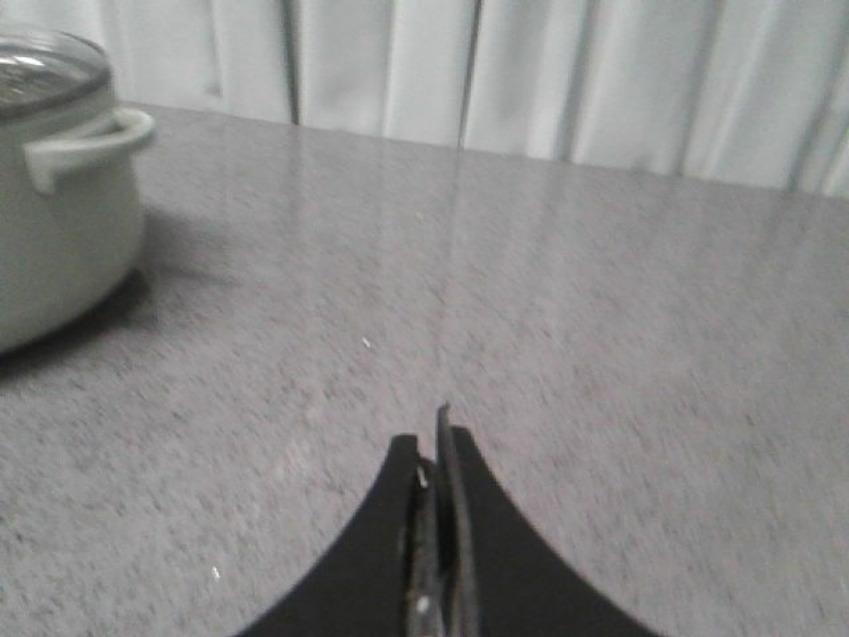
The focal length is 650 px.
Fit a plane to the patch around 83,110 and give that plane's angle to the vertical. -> Approximately 9°
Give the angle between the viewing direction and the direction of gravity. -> Approximately 57°
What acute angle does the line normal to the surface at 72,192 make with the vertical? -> Approximately 84°
